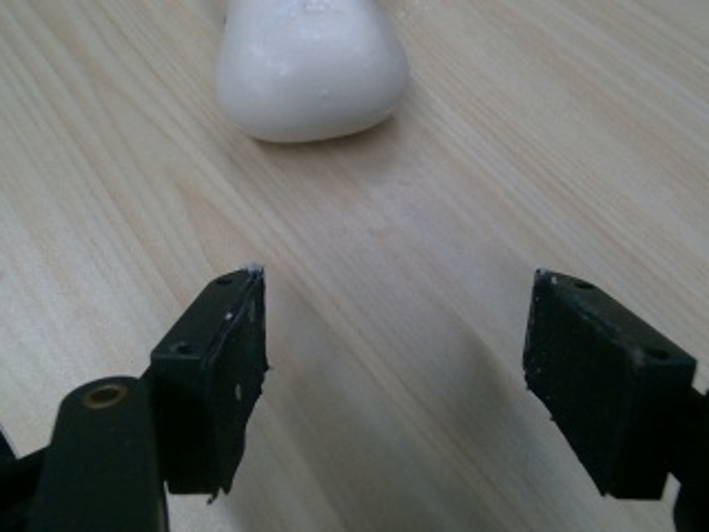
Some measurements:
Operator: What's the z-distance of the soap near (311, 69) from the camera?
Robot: 117 millimetres
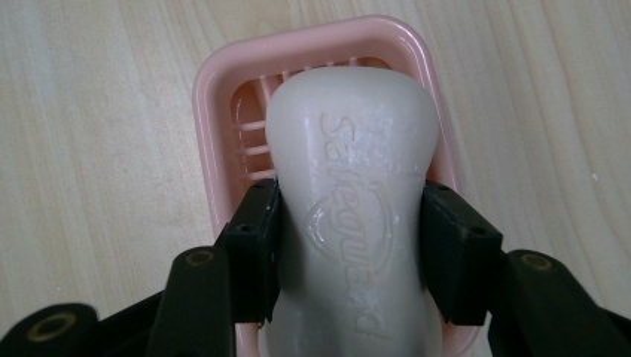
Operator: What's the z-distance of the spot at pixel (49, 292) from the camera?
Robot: 143 millimetres
